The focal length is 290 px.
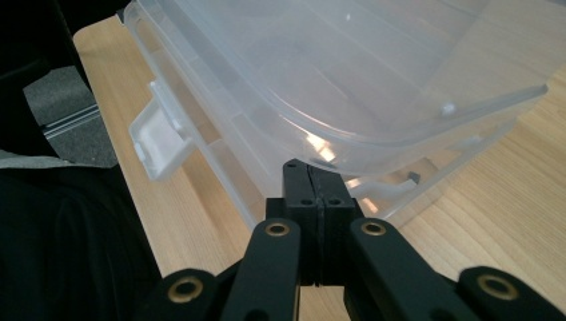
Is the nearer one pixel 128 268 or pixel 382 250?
pixel 382 250

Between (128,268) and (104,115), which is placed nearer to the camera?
(128,268)

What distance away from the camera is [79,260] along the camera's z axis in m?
0.253

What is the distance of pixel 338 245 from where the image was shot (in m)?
0.080

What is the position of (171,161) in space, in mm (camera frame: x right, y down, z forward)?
(-82, 1, 215)

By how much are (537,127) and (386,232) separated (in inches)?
12.81

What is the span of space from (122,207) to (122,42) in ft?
0.888

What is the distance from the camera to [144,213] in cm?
27.9

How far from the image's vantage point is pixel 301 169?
111 mm

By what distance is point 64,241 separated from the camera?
0.256 meters

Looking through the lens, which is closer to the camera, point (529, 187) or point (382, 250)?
point (382, 250)

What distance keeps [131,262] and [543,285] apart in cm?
34.7

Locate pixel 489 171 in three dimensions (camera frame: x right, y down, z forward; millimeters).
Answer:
(193, 11, 269)

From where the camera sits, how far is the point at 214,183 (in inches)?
11.43

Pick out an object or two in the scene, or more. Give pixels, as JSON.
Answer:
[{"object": "clear plastic box", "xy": [373, 74]}]

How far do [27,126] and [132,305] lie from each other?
1.077 ft

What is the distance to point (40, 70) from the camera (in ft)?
1.210

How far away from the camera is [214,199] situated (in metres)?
0.280
